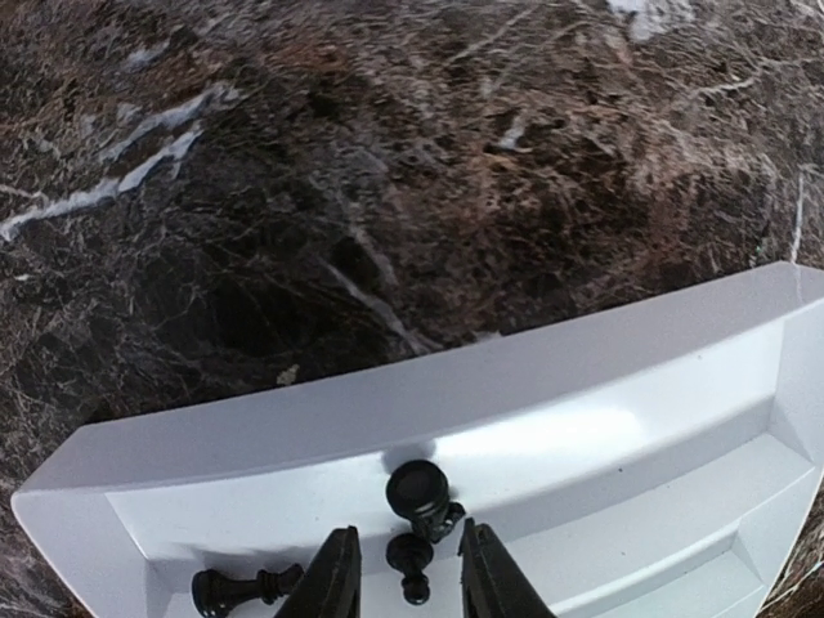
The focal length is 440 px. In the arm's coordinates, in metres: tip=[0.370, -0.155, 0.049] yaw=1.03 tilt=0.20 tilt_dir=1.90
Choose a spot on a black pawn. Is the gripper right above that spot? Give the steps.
Black pawn: at (410, 554)
Spot straight below the gripper: (400, 488)
Offset right in the picture: about 0.002 m
Offset up in the picture: about -0.030 m
Picture right, in the arm's axes = (cos(yaw), sin(yaw)) = (cos(1.03), sin(1.03)) = (0.515, 0.857)
Picture up, in the arm's axes = (-sin(yaw), cos(yaw)) = (-0.857, 0.515)
Move = offset right * picture right + offset up * picture up = 0.002 * (0.515, 0.857) + (-0.030) * (-0.857, 0.515) = (0.027, -0.014) m
Goal = tip + move = (0.370, -0.155) + (0.027, -0.014) = (0.397, -0.169) m
Distance to move = sqrt(0.027^2 + (-0.014)^2) = 0.030 m
Lined up (within 0.02 m)? 0.030 >= 0.02, so no
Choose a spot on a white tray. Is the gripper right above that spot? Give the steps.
White tray: at (636, 444)
Spot straight below the gripper: (400, 488)
Offset right in the picture: about 0.082 m
Offset up in the picture: about -0.004 m
Picture right, in the arm's axes = (cos(yaw), sin(yaw)) = (cos(1.03), sin(1.03)) = (0.515, 0.857)
Picture up, in the arm's axes = (-sin(yaw), cos(yaw)) = (-0.857, 0.515)
Move = offset right * picture right + offset up * picture up = 0.082 * (0.515, 0.857) + (-0.004) * (-0.857, 0.515) = (0.046, 0.068) m
Goal = tip + move = (0.370, -0.155) + (0.046, 0.068) = (0.416, -0.087) m
Distance to move = sqrt(0.046^2 + 0.068^2) = 0.082 m
Lined up (within 0.02 m)? 0.082 >= 0.02, so no
